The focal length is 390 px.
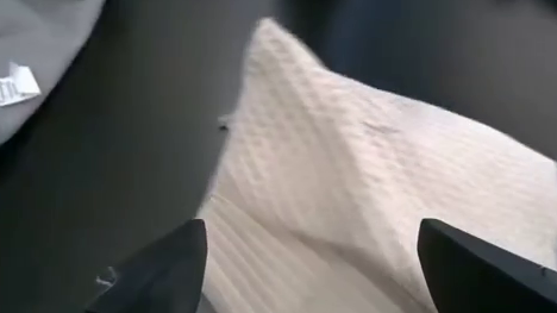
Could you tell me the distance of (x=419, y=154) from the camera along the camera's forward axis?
9.00 inches

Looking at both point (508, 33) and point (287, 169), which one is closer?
point (287, 169)

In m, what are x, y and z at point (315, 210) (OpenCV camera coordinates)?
(0.020, 0.029, 0.204)

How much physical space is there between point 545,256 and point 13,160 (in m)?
0.32

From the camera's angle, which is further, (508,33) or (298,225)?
(508,33)

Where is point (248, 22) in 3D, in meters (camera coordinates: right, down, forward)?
(-0.025, -0.110, 0.323)

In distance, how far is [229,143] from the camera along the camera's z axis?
0.24 m

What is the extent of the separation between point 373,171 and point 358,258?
48mm

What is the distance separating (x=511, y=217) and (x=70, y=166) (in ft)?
0.86

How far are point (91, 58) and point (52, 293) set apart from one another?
0.577 ft

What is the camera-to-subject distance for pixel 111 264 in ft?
0.66

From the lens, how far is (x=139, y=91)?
0.903 ft

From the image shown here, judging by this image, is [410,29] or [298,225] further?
[410,29]

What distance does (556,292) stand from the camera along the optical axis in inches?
2.52

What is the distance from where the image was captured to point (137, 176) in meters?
0.23

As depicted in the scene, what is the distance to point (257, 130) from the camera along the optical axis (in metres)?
0.24

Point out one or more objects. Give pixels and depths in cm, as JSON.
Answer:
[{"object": "towel", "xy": [358, 224], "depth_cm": 19.3}]

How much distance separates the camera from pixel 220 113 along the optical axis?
26.5 centimetres
